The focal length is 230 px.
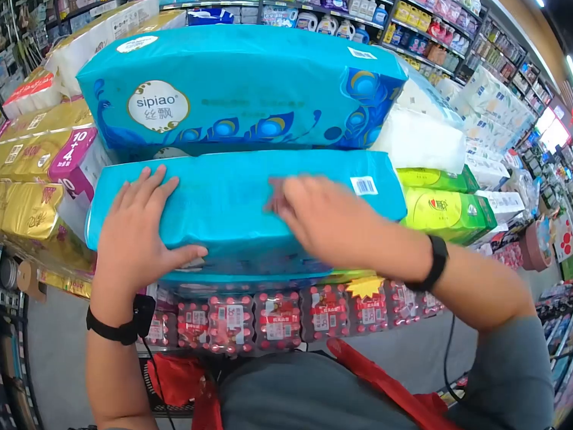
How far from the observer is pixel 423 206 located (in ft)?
1.807

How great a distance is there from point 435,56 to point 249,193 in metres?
3.183

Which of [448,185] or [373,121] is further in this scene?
[448,185]

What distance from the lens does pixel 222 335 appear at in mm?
765

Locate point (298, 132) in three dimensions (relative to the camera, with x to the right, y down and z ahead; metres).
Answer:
(0.021, -0.136, 0.369)

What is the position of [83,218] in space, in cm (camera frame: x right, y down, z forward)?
(-34.0, 1.0, 28.3)

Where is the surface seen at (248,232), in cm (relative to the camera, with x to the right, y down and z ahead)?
(-5.0, 2.3, 31.1)

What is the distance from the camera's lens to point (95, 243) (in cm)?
25.6

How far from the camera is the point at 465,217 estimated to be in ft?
1.879

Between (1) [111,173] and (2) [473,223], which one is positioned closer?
(1) [111,173]

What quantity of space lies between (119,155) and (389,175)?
546mm

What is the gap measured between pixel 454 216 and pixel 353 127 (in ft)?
1.503

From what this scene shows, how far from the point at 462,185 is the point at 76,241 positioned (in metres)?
1.073

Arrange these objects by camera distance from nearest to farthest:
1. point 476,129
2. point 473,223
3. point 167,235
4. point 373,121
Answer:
point 167,235 → point 373,121 → point 473,223 → point 476,129

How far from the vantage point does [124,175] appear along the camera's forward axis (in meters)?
0.310

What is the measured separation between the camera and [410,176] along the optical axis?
0.600 metres

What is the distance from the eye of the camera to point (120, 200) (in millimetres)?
269

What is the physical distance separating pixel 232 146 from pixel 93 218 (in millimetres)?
262

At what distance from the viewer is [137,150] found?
0.412 metres

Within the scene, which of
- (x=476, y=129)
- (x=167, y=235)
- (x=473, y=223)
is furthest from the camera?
(x=476, y=129)

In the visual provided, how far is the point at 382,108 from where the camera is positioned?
0.334 metres

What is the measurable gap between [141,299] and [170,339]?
92.0cm
